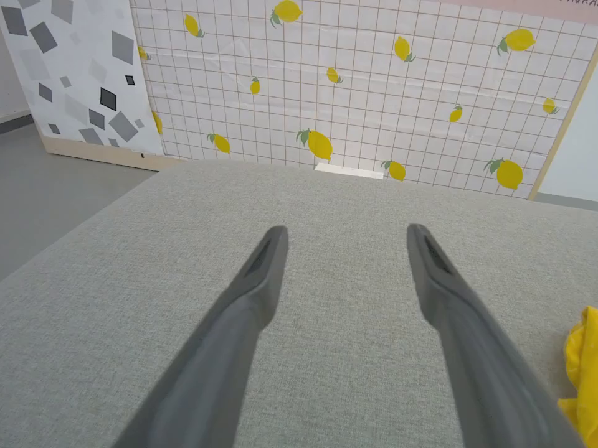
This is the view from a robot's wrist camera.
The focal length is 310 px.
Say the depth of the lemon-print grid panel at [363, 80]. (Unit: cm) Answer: 81.1 cm
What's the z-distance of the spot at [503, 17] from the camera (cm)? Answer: 63.7 cm
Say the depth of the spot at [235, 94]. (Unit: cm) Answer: 93.9 cm
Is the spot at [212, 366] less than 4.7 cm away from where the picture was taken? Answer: Nope
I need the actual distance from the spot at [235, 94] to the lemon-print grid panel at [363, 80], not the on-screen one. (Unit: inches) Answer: 15.5 in
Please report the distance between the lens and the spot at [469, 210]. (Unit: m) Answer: 0.370 m
